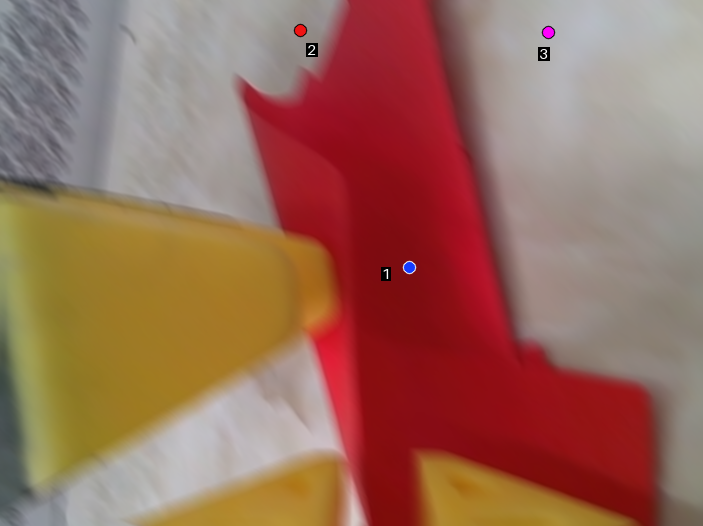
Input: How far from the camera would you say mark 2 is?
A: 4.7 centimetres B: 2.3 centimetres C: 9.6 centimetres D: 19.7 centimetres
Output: D
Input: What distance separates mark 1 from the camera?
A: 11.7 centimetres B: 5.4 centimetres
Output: A
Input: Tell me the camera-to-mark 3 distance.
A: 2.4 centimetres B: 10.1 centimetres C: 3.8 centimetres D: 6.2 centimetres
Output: B
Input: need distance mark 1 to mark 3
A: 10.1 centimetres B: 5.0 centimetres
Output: B
